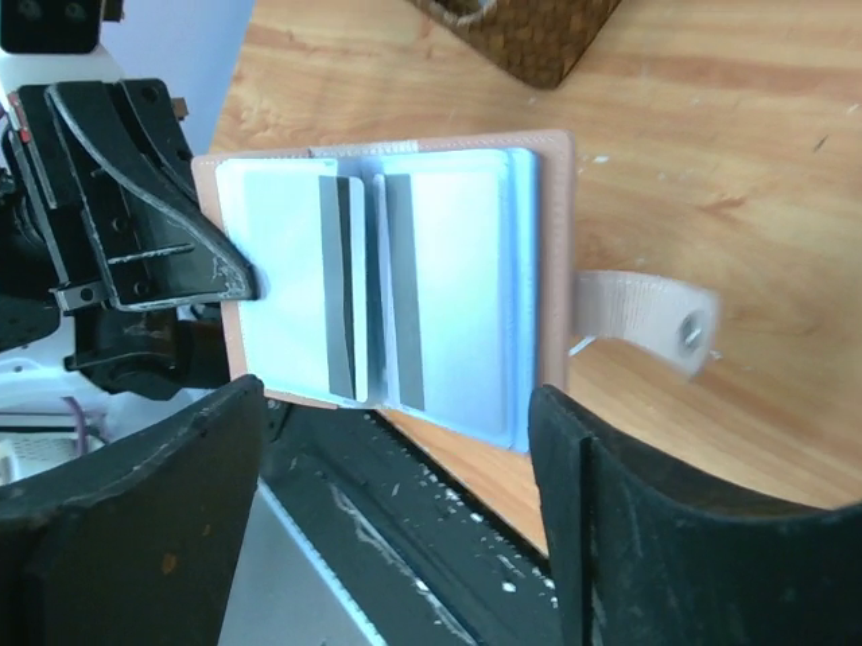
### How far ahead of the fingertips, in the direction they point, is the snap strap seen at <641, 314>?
That'd be 4.1 centimetres.

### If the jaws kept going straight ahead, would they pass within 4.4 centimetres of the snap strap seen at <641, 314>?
No

